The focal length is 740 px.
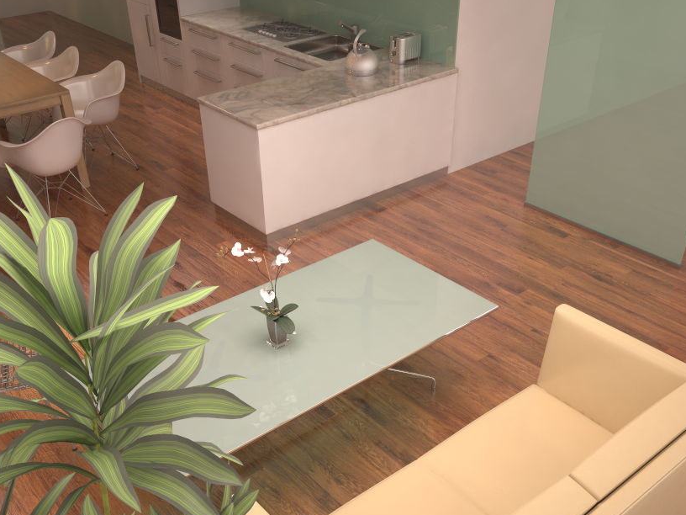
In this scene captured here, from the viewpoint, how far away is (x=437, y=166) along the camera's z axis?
6352mm

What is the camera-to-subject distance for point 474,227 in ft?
18.5

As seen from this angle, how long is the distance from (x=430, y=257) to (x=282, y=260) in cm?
225

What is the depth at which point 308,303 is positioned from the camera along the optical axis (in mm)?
3721

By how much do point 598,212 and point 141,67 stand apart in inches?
221

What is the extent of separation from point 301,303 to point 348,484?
92cm

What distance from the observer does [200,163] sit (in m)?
6.78

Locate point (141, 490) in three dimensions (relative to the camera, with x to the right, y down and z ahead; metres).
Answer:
(-0.94, 1.08, 3.36)

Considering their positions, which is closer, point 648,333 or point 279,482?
point 279,482

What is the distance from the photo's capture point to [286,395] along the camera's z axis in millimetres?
3099

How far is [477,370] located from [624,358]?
1.21 metres

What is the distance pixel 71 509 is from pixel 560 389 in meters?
2.28

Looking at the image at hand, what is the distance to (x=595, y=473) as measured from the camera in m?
2.33

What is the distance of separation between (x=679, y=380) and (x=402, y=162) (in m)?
3.52

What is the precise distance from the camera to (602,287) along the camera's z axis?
16.1 ft

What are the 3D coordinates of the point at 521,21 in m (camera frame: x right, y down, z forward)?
(1.47, -1.93, 6.40)

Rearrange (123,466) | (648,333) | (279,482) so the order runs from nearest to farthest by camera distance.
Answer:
(123,466)
(279,482)
(648,333)

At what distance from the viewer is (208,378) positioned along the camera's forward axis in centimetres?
320

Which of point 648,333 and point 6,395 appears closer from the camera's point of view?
point 6,395

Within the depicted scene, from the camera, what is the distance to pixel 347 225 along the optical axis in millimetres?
5694

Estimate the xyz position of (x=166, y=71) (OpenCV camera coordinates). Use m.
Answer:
(-1.93, -2.00, 8.35)

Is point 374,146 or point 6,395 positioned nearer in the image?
point 6,395

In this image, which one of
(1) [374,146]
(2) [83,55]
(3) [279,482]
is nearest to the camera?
(3) [279,482]
